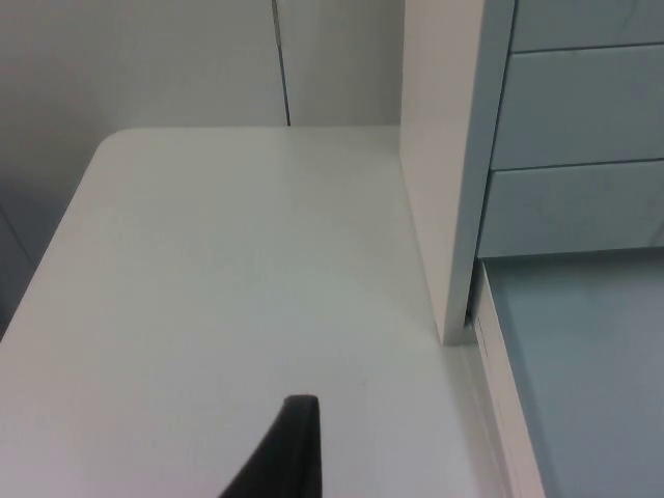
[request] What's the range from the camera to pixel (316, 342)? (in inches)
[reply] 20.3 in
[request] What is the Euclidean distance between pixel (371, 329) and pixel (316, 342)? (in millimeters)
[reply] 47 mm
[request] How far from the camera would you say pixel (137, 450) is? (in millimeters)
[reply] 453 mm
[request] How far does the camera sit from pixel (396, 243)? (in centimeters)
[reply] 59.7 cm
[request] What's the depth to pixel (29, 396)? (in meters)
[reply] 0.488 m
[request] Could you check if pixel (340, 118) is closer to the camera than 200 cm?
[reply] yes
